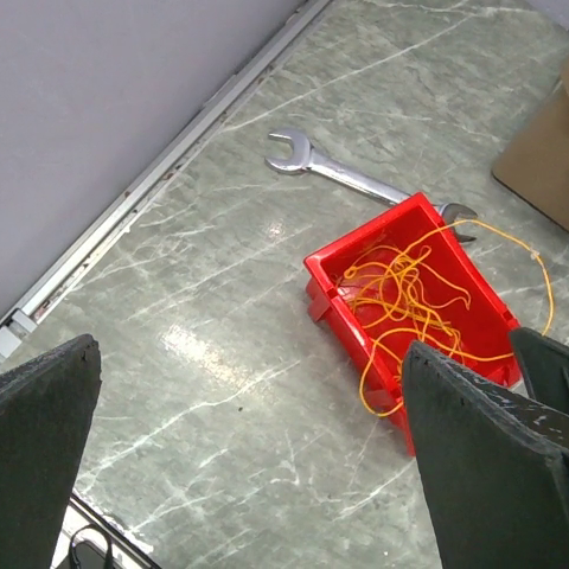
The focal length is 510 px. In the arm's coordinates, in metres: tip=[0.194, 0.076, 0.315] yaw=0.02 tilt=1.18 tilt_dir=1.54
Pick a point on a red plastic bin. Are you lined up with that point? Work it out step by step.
Red plastic bin: at (485, 320)
Where the gripper would land if it went straight down: (223, 410)
Offset right in the image ≈ 0.210 m
Offset up in the image ≈ 0.071 m
Image right, in the arm's axes = (cos(yaw), sin(yaw)) = (cos(0.02), sin(0.02)) = (1.000, 0.020)
Image up, in the arm's axes = (-sin(yaw), cos(yaw)) = (-0.020, 1.000)
Move = offset right * image right + offset up * image up = 0.210 * (1.000, 0.020) + 0.071 * (-0.020, 1.000) = (0.209, 0.075) m
Goal = tip + move = (0.194, 0.076) + (0.209, 0.075) = (0.403, 0.151) m
Length of the move = sqrt(0.209^2 + 0.075^2) = 0.222 m
Lined up (within 0.02 m)? 0.222 >= 0.02, so no
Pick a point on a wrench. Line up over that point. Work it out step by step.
Wrench: at (306, 160)
Where the gripper would land if it went straight down: (223, 410)
Offset right in the image ≈ 0.073 m
Offset up in the image ≈ 0.240 m
Image right, in the arm's axes = (cos(yaw), sin(yaw)) = (cos(0.02), sin(0.02)) = (1.000, 0.020)
Image up, in the arm's axes = (-sin(yaw), cos(yaw)) = (-0.020, 1.000)
Move = offset right * image right + offset up * image up = 0.073 * (1.000, 0.020) + 0.240 * (-0.020, 1.000) = (0.068, 0.241) m
Goal = tip + move = (0.194, 0.076) + (0.068, 0.241) = (0.262, 0.317) m
Length of the move = sqrt(0.068^2 + 0.241^2) = 0.250 m
Lined up before the move (within 0.02 m)? 0.250 >= 0.02, so no
